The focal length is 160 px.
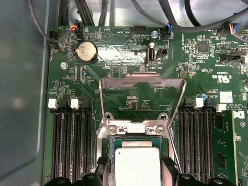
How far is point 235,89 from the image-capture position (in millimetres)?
170

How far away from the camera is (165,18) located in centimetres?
19.1

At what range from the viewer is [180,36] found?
0.575 ft

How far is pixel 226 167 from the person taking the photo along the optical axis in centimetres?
14.0

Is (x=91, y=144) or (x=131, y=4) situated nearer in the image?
(x=91, y=144)

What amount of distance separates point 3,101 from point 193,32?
0.178 m

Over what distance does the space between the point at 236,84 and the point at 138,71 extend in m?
0.103

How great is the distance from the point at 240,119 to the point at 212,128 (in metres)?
0.035

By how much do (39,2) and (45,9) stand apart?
0.48 inches

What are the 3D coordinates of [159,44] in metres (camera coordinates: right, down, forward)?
(0.037, -0.051, 0.174)

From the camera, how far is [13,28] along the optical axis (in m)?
0.117

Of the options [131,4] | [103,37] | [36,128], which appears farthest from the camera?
[131,4]

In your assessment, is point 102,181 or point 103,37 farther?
point 103,37

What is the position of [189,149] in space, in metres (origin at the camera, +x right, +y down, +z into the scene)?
(0.064, 0.055, 0.160)

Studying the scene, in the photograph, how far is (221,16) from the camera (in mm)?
194

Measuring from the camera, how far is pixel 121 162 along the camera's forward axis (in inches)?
5.95

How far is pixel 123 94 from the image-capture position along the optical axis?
167 mm
